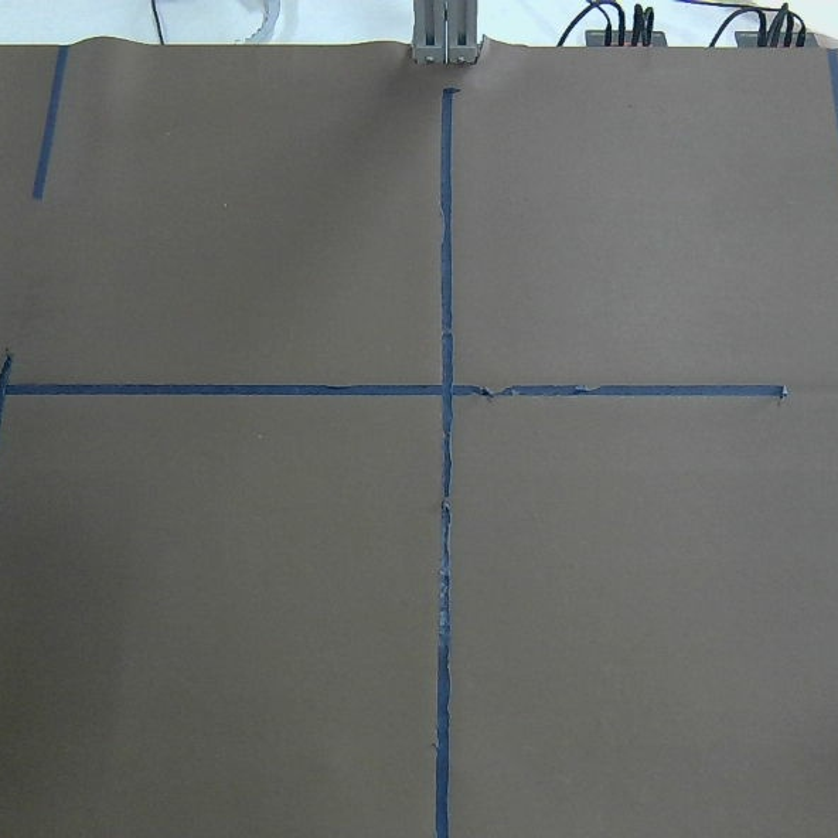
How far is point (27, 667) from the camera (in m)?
0.802
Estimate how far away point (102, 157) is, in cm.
97.9
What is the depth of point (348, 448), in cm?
87.6
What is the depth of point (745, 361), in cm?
90.9
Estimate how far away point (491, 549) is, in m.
0.847
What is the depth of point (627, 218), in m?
0.968
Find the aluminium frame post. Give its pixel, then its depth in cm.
(443, 31), 99.2 cm
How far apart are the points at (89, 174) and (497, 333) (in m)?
0.439
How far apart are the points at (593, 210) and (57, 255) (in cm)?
52.2
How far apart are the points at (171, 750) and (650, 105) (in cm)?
77.9
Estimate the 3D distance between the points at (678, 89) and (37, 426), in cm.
71.9
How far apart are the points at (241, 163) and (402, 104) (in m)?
0.179
